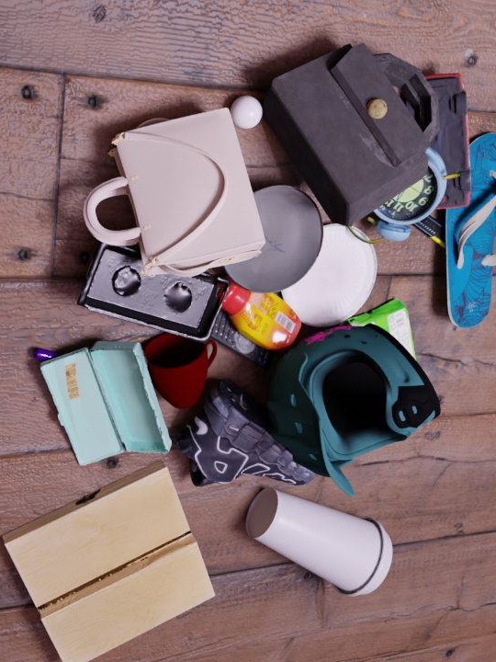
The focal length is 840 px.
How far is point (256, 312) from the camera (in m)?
1.148
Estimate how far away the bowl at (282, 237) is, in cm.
113.3
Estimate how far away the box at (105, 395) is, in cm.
113.0
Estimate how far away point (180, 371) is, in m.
1.110
